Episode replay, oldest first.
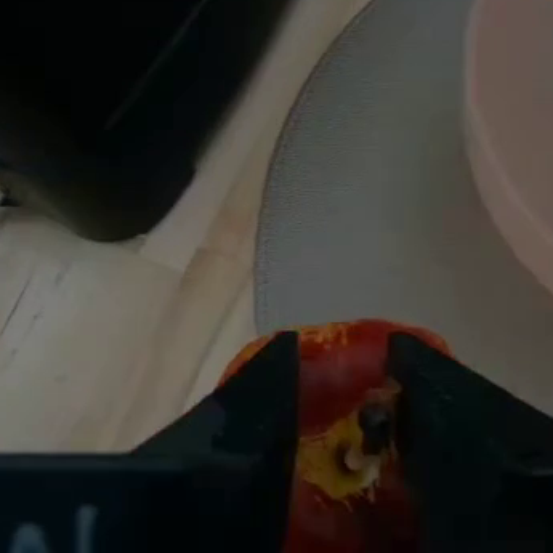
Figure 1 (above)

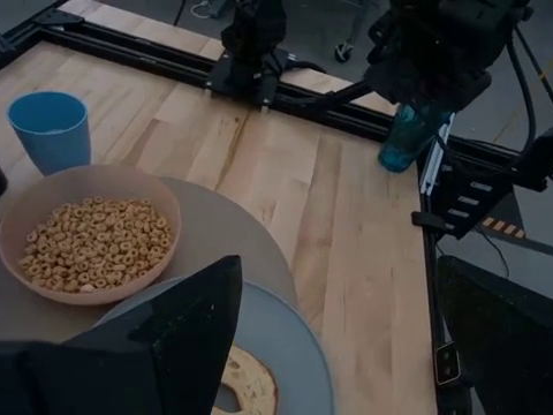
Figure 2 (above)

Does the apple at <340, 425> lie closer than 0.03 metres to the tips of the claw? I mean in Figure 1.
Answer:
yes
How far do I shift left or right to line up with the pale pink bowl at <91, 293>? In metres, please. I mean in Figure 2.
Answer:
left: 0.230 metres
